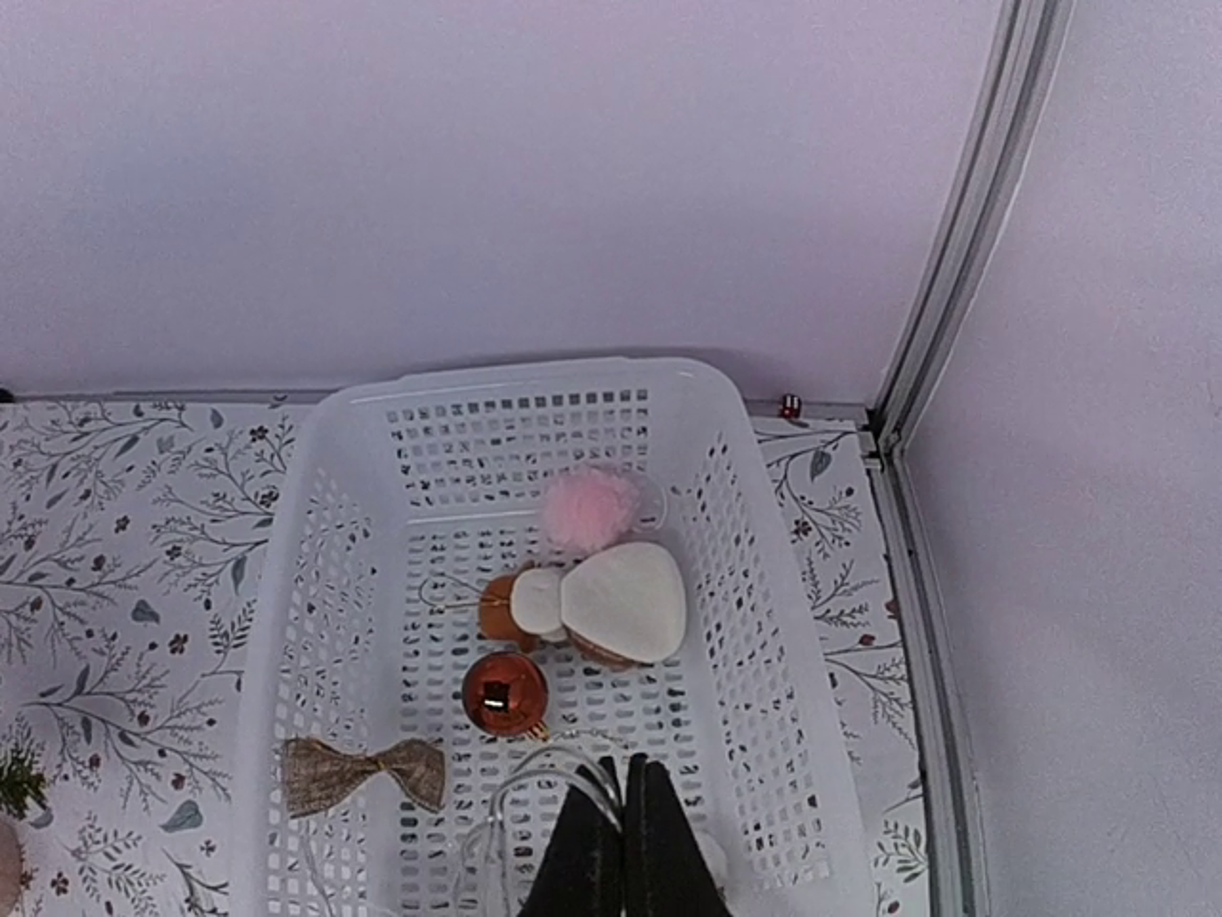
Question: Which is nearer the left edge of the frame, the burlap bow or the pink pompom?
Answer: the burlap bow

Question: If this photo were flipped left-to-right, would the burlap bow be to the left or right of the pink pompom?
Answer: right

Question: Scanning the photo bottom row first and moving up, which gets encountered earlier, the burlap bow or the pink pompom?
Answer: the burlap bow

